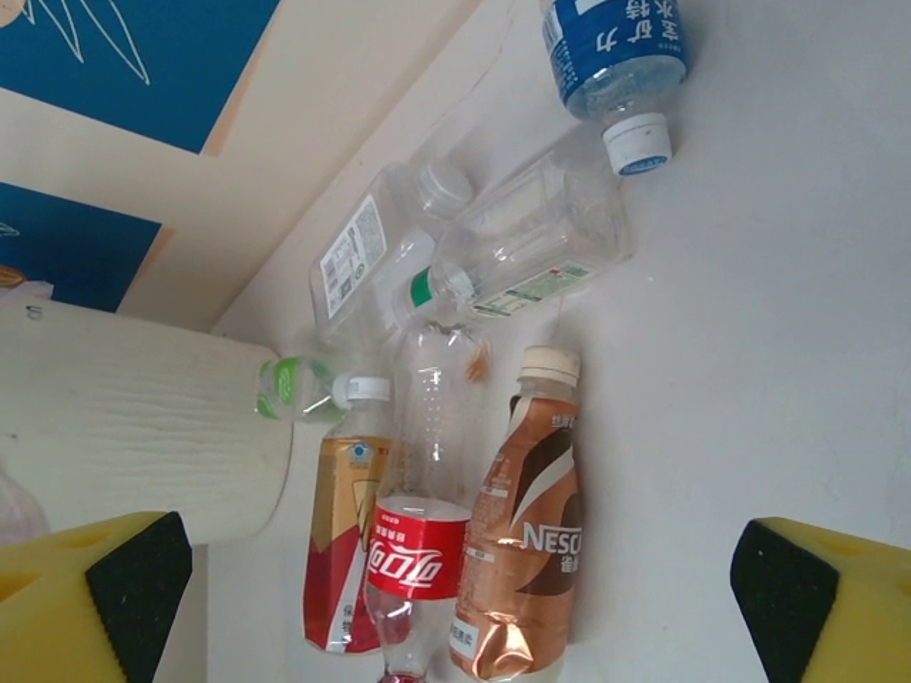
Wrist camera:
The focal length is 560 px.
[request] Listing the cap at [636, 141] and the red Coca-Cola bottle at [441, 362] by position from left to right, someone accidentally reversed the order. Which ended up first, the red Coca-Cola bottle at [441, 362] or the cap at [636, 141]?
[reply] the cap
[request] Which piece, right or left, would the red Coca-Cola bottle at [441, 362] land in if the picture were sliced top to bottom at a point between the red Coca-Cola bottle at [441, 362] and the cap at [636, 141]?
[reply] left
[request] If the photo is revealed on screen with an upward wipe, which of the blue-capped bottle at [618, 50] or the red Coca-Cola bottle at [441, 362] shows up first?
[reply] the red Coca-Cola bottle
